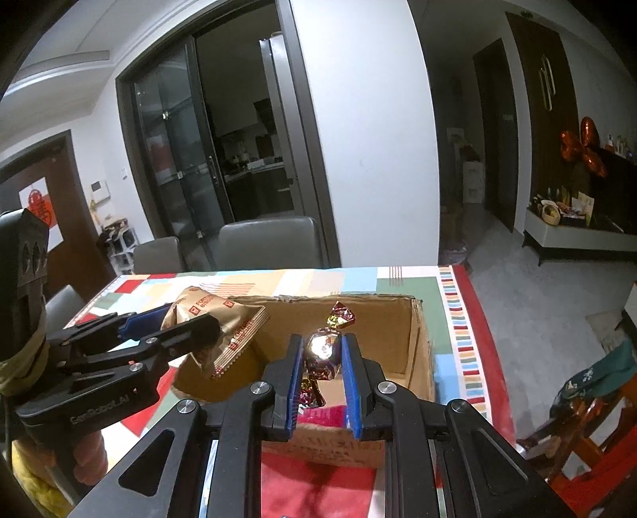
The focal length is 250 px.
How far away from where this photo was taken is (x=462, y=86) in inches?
86.06

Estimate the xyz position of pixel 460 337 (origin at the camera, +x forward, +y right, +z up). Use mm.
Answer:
(358, 233, -107)

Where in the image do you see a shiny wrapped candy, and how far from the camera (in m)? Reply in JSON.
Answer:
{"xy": [323, 351], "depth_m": 0.116}

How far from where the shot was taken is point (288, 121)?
1281 mm

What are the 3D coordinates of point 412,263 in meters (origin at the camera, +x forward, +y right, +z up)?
(1.411, 0.543, 0.068)

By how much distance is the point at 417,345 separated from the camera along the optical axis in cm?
23.7

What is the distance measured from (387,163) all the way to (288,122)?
668mm

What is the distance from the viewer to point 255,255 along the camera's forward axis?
73.9cm

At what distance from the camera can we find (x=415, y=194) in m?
1.182

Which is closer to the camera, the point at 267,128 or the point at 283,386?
the point at 283,386

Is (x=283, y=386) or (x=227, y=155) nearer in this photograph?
(x=283, y=386)

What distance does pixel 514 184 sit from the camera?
6.126ft

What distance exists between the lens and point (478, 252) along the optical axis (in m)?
1.855

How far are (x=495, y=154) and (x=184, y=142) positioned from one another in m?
3.214

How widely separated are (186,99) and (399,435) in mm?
1918

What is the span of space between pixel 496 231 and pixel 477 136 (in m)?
1.484

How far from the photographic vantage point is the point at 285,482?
0.216 metres

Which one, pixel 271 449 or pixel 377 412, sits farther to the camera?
pixel 271 449
